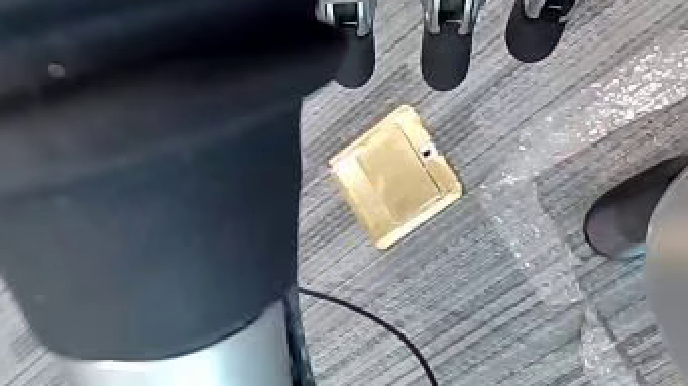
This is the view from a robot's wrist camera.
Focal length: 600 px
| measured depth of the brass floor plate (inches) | 25.2 |
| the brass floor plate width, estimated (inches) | 4.4 |
